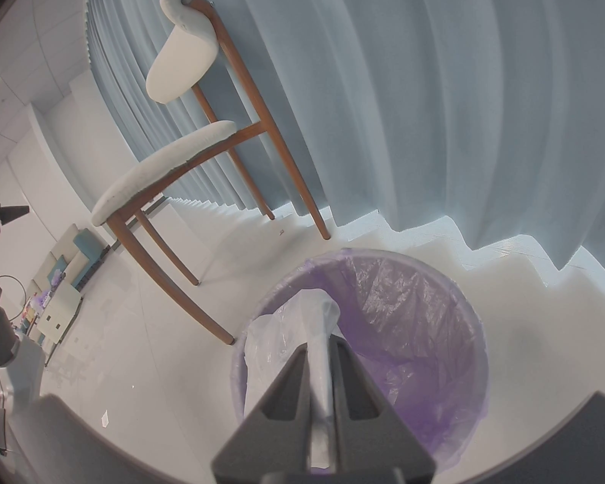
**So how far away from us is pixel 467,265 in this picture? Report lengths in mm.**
377

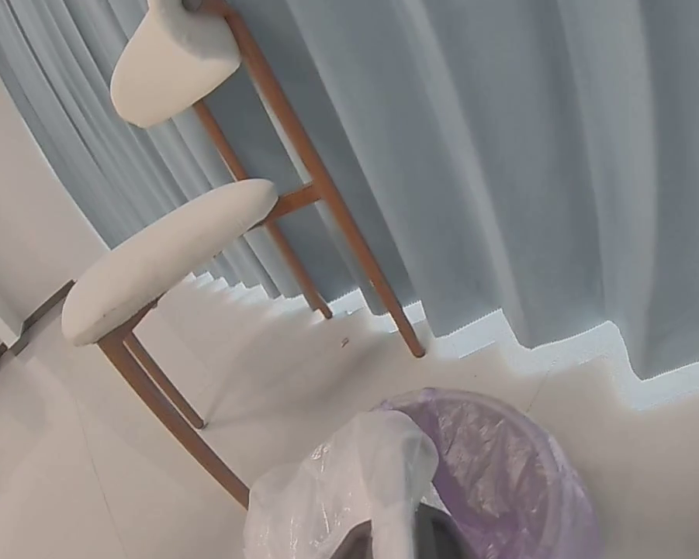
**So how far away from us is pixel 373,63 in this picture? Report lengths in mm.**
543

